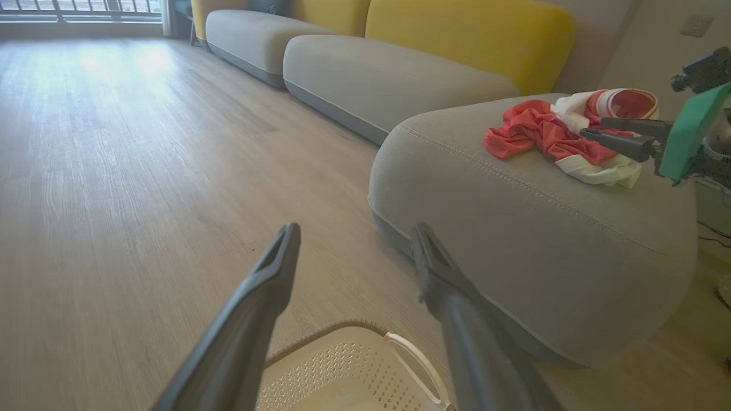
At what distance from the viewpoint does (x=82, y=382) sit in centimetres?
42.5

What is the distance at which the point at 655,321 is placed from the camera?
37.6 cm

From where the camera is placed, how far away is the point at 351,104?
1.253 meters

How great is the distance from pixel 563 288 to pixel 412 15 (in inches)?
59.71

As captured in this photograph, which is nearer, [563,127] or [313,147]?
[563,127]

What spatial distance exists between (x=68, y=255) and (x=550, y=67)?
1.676 metres

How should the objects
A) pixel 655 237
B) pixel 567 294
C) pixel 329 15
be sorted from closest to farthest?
pixel 655 237 < pixel 567 294 < pixel 329 15

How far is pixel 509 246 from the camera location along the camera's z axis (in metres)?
0.471

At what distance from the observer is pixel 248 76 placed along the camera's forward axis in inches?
76.38

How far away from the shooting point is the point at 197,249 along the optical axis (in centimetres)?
68.0

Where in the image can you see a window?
(79,9)

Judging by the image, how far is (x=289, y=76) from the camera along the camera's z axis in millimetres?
1546

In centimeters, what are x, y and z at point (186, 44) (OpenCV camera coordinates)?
(-164.0, -143.9, 254.5)

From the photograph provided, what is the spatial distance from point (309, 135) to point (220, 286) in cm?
83.8

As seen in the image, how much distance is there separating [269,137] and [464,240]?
982 millimetres

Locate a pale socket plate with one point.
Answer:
(697, 27)

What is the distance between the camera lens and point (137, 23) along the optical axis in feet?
8.493

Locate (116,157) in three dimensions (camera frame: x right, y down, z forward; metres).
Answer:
(-0.854, -0.144, 0.947)

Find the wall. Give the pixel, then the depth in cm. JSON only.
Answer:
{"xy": [639, 56], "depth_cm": 110.0}
